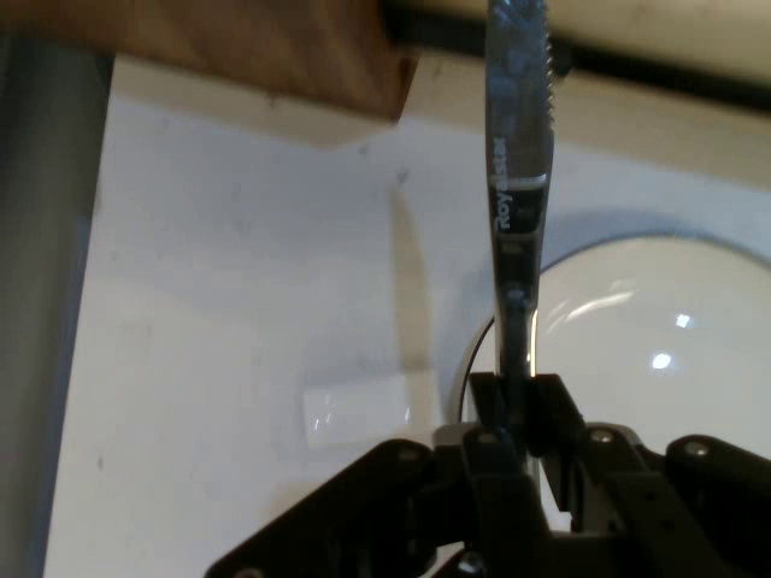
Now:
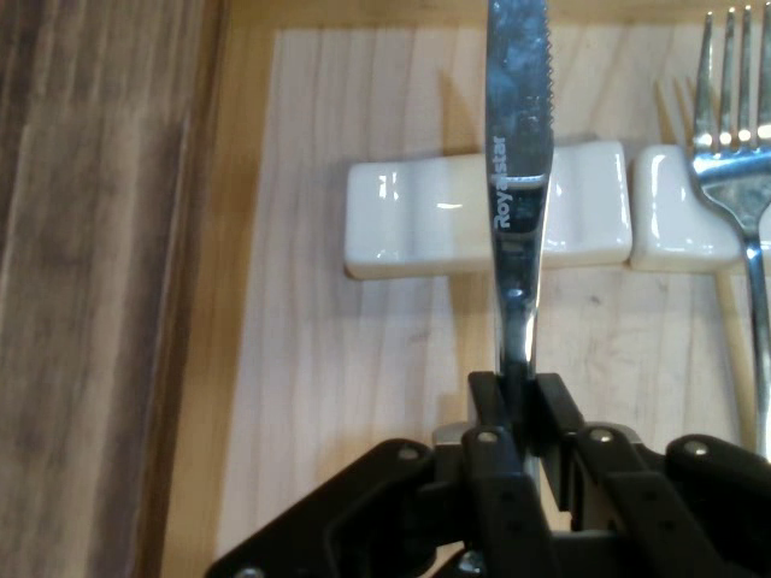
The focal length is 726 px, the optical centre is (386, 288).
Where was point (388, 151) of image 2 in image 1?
out of view
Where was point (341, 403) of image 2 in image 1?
out of view
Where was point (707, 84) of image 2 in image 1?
out of view
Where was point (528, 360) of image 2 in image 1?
moved
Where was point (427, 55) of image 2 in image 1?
out of view
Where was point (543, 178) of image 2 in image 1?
moved
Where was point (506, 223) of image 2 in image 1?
moved
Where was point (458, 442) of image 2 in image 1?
on the gripper
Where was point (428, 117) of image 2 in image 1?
out of view
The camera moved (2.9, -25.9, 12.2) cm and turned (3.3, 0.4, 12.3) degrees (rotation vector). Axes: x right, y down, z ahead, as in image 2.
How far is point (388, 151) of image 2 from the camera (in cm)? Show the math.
Match in image 1: out of view, so can't triangulate
Depth by eye ≈ 29.8 cm
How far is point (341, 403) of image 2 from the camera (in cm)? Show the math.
Match in image 1: out of view, so can't triangulate
Depth by eye ≈ 28.6 cm
